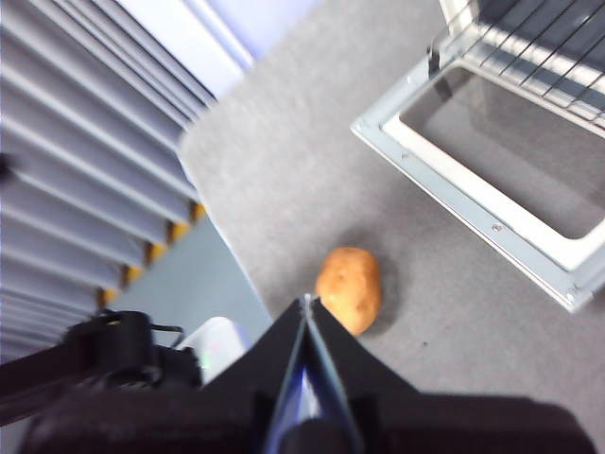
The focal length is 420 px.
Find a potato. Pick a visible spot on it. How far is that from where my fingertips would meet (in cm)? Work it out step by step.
Where the fingertips would meet: at (309, 307), depth ≈ 13.4 cm
Potato: at (347, 286), depth ≈ 39.8 cm
Ahead = object depth − fingertip depth = 39.8 − 13.4 = 26.4 cm
Right of the fingertips ≈ 3.5 cm
Down from the fingertips ≈ 3.1 cm
Distance = √(ahead² + right² + down²) = √(26.4² + 3.5² + 3.1²) = 26.8 cm
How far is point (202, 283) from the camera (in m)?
1.74
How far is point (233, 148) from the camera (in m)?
0.65
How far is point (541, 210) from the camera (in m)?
0.40
